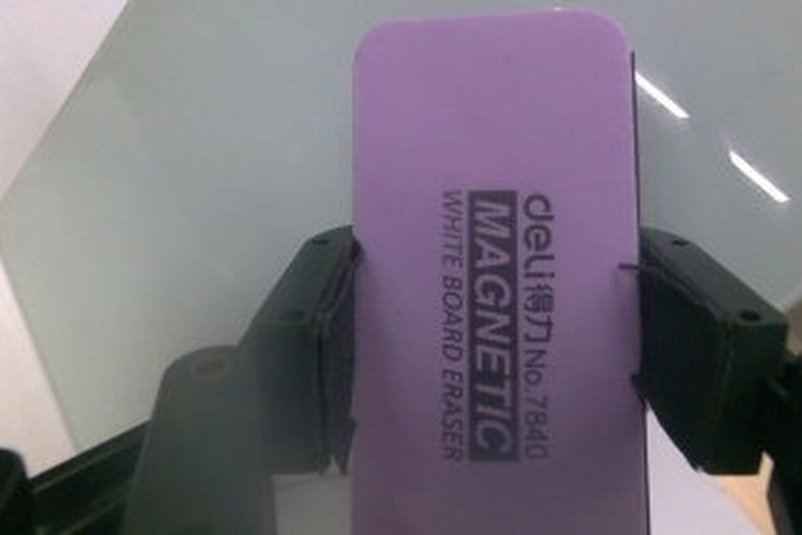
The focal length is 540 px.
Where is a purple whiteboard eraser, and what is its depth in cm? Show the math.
Position in the image: (498, 406)
Endpoints: (358, 272), (618, 272)
Span in the image = 618 - 358 = 260 px
True span ~ 3.9 cm
Distance from the camera = focal length * true span / span in the image = 540 * 3.9 / 260 = 8.1 cm
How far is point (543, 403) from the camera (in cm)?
7.9
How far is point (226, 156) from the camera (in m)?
0.170
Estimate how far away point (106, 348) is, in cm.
19.1
